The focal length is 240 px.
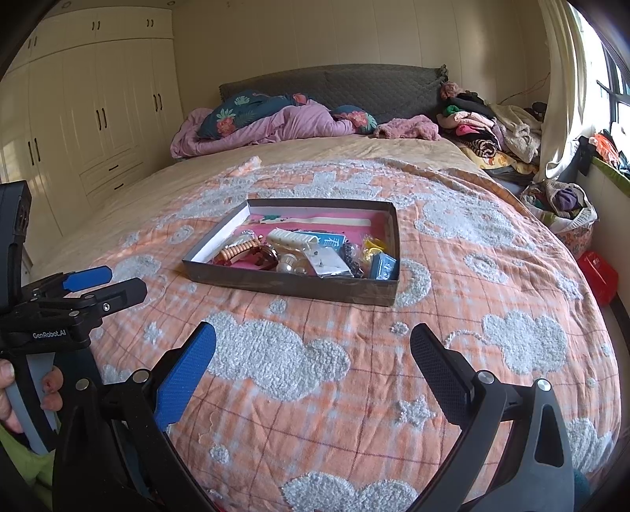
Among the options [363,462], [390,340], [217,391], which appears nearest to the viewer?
[363,462]

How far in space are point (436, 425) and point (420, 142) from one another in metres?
1.422

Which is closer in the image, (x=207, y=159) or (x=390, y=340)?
(x=390, y=340)

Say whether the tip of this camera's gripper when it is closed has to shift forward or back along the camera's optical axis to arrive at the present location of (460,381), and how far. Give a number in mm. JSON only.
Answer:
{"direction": "back", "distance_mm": 66}

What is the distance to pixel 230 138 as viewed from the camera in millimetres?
1469

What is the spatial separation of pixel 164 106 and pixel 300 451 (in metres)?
3.219

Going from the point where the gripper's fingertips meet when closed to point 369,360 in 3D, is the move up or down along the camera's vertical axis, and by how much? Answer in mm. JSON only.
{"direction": "down", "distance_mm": 67}

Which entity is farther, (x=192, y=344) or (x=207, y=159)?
(x=207, y=159)

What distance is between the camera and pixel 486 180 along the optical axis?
1.896 ft

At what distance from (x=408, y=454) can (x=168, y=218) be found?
713 millimetres

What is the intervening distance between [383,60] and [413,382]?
2450mm

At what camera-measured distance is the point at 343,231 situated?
42.8 centimetres

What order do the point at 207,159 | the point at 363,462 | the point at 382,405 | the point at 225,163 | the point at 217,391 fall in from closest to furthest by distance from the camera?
the point at 363,462
the point at 382,405
the point at 217,391
the point at 225,163
the point at 207,159

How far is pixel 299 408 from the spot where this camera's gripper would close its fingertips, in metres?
0.122

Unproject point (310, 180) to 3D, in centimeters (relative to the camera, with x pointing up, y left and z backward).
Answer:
(22.9, 0.7, -68.6)

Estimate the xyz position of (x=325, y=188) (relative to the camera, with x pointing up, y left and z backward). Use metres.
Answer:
(0.175, -0.032, -0.588)

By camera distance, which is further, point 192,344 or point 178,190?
point 178,190

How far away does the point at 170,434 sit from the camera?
0.573 feet

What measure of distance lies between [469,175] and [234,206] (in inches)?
28.18

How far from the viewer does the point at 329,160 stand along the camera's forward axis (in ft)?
2.956

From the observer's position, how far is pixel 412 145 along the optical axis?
1.108 meters

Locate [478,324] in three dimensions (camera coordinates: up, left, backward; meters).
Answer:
(-0.077, -0.194, -0.229)

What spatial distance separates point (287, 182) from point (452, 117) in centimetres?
139.7

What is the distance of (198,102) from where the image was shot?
2225mm

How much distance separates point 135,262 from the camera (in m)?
0.412

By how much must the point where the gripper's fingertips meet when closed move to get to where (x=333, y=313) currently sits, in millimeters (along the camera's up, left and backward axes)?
(-29, -23, -152)

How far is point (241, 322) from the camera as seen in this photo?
0.922 ft
